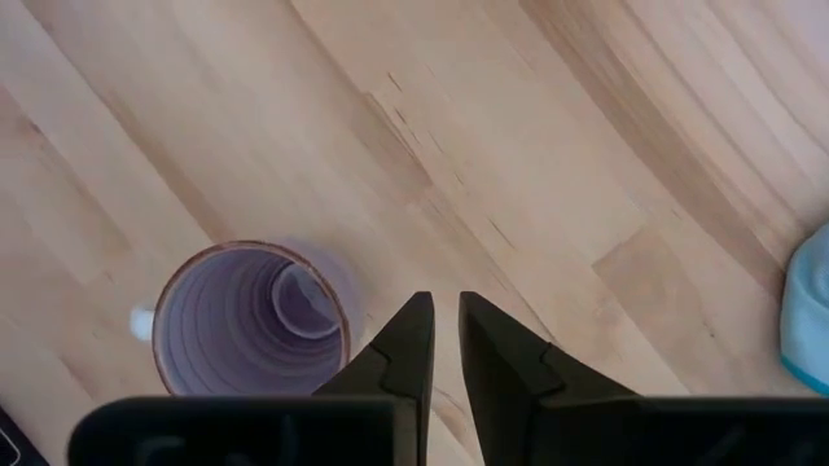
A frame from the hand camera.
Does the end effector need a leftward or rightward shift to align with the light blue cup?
Right.
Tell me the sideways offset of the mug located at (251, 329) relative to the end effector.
Left by 10.4 centimeters.
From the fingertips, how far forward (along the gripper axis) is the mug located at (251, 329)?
11.3 centimeters.
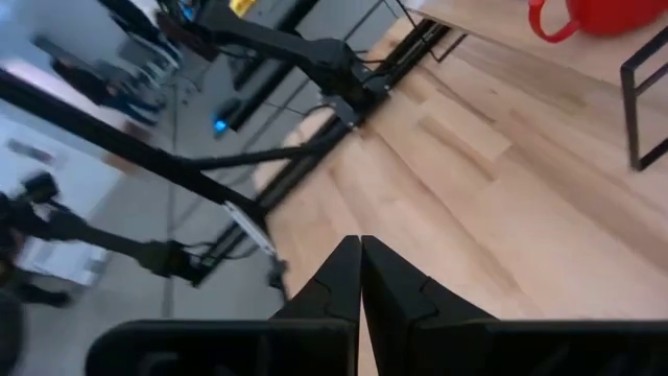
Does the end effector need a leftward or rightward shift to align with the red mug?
Right.
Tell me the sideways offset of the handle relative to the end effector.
Right by 22.2 centimeters.
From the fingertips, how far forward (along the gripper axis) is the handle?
26.8 centimeters.
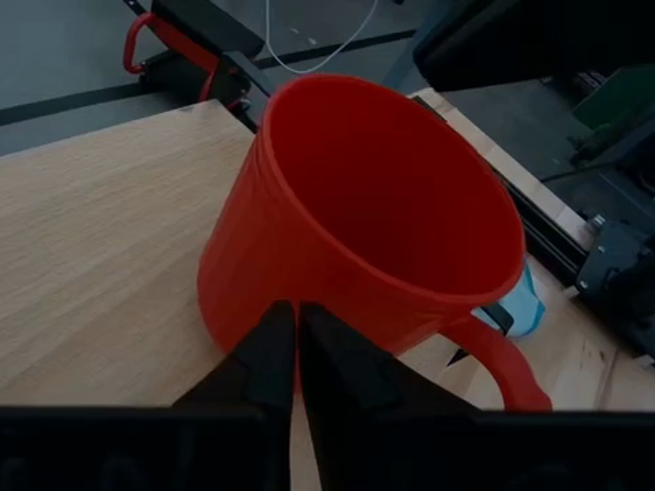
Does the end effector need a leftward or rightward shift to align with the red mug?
Right.
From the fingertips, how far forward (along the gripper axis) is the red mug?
7.9 centimeters.
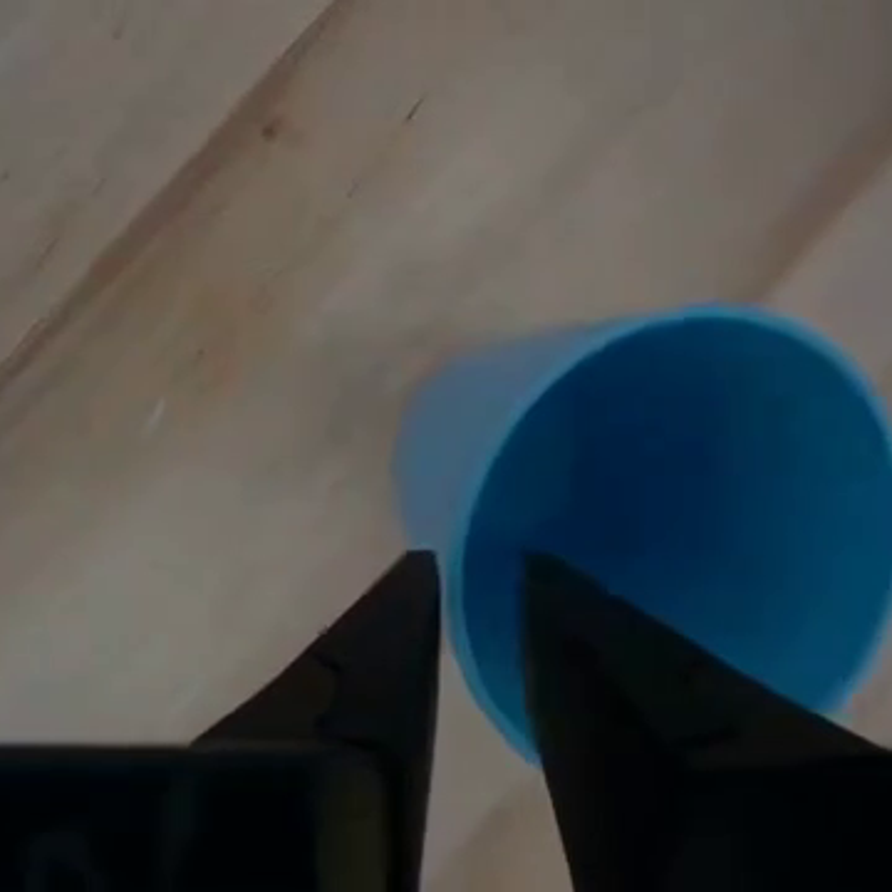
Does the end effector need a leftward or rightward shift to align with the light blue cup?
Right.
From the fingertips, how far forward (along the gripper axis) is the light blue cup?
5.0 centimeters.
